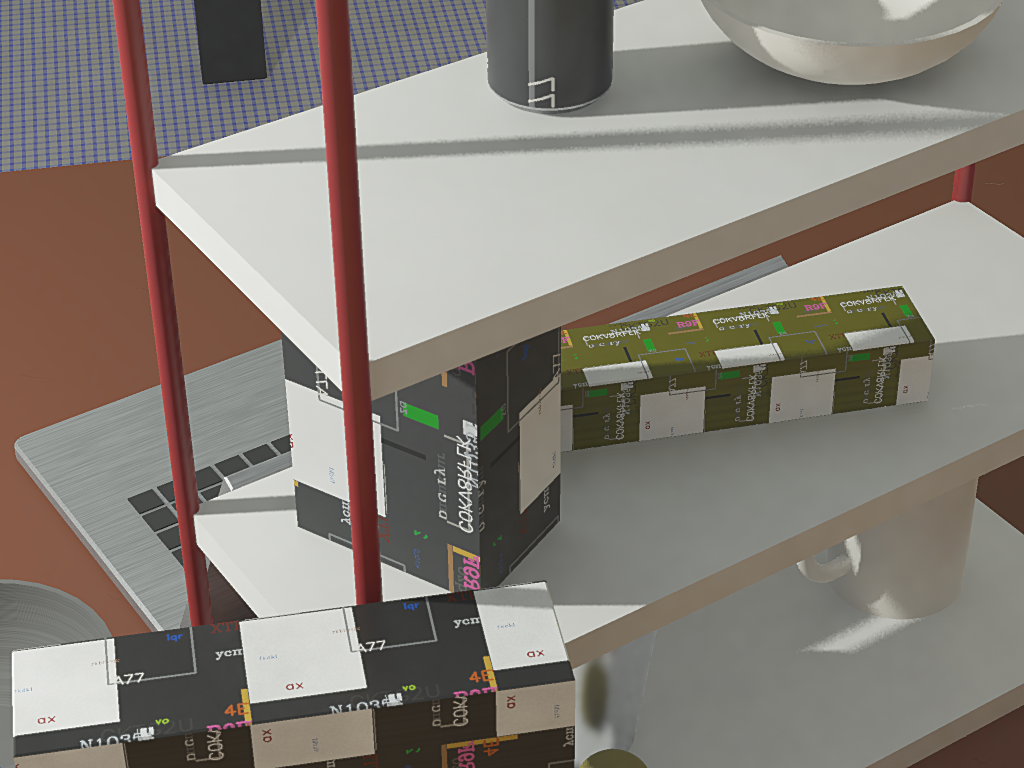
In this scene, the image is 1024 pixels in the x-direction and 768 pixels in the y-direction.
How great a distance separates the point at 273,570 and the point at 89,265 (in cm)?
60.3

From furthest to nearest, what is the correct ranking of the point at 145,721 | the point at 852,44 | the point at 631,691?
the point at 631,691 → the point at 852,44 → the point at 145,721

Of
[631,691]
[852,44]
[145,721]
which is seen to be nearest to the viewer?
[145,721]

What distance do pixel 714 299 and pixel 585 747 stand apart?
0.235 metres

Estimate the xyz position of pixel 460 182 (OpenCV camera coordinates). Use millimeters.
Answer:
(-21, -81, 925)

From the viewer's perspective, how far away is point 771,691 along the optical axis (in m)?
1.211

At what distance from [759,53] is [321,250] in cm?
21.0

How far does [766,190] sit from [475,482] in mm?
169

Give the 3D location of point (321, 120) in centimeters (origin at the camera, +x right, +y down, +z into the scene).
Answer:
(-7.9, -11.0, 96.5)

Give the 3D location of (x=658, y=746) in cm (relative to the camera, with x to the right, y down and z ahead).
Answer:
(7.5, 18.5, 118.0)

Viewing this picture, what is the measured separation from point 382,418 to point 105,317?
0.594 meters

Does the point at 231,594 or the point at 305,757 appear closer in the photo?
the point at 305,757

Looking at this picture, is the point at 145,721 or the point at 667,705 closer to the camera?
the point at 145,721

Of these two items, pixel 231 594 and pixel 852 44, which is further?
pixel 231 594

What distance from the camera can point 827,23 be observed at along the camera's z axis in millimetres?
1020

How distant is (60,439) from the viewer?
139.5cm

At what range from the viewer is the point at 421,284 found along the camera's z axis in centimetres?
86.8

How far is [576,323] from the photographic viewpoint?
1507 mm

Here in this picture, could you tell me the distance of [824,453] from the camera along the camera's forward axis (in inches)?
42.40

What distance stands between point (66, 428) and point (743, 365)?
1.657 feet

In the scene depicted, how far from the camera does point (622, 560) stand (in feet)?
3.341

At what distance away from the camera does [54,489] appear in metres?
1.358

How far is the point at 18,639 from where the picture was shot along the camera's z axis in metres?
1.238
